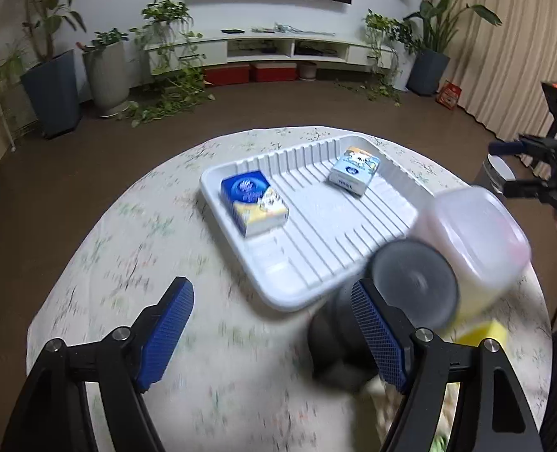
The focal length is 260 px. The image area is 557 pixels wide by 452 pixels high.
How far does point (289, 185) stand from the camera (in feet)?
1.103

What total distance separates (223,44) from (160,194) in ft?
4.904

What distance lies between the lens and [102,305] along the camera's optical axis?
202 mm

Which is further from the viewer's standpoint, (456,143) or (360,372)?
(456,143)

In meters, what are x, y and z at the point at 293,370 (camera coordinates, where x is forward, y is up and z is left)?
(0.192, -0.121, -0.013)

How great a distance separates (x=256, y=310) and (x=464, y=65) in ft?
10.447

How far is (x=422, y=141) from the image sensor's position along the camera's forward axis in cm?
144.3

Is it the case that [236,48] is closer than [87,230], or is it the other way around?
[87,230]

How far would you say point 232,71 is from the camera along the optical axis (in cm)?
157.8

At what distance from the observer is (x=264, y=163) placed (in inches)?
12.91

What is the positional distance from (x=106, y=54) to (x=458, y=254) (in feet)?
5.552

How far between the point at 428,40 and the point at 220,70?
2.037 m

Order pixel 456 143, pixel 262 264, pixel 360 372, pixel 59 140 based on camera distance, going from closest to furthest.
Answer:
pixel 360 372, pixel 262 264, pixel 59 140, pixel 456 143

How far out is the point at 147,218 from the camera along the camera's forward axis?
0.910 ft

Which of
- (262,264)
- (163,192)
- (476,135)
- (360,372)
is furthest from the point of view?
(476,135)

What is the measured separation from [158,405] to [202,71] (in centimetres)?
180.2

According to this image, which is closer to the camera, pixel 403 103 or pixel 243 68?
pixel 243 68

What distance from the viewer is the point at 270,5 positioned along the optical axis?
140.3cm

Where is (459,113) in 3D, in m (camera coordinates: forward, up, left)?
(2.071, 1.181, -1.964)

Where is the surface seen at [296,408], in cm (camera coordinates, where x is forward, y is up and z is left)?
(17.0, -14.9, -1.6)

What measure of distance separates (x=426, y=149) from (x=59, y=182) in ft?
6.857

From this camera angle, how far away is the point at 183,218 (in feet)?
0.930

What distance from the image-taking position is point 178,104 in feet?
4.468
